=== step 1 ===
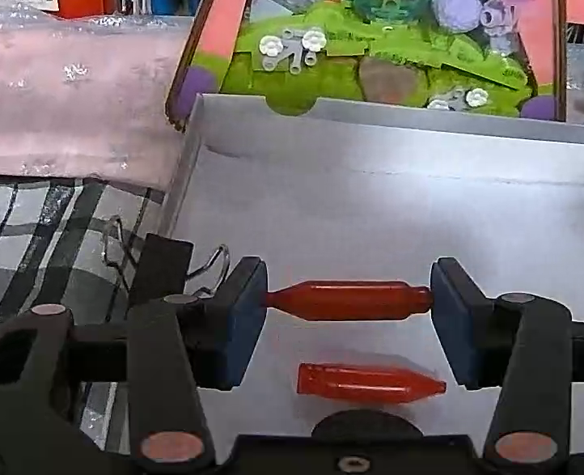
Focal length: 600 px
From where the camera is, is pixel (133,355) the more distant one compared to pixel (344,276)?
No.
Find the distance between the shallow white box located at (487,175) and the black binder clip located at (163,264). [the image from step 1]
Approximately 14.3 centimetres.
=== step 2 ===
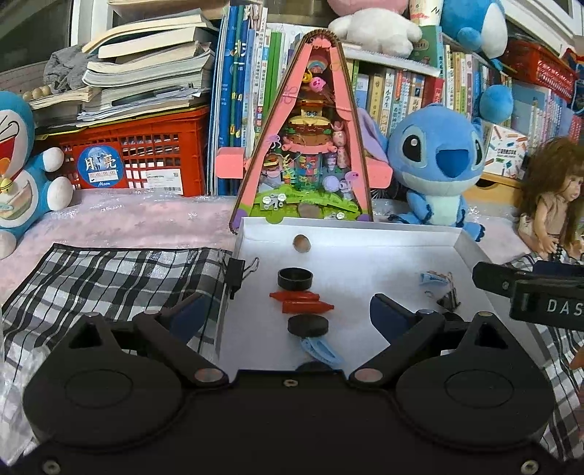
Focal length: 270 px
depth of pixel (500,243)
Approximately 35.9 centimetres.
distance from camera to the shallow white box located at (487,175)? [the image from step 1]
Approximately 24.7 centimetres.
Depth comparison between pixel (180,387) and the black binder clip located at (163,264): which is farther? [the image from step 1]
The black binder clip located at (163,264).
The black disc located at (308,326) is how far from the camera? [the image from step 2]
Approximately 20.6 centimetres.
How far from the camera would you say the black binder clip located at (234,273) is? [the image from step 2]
Approximately 23.0 centimetres.
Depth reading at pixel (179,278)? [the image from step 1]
Approximately 17.7 centimetres.
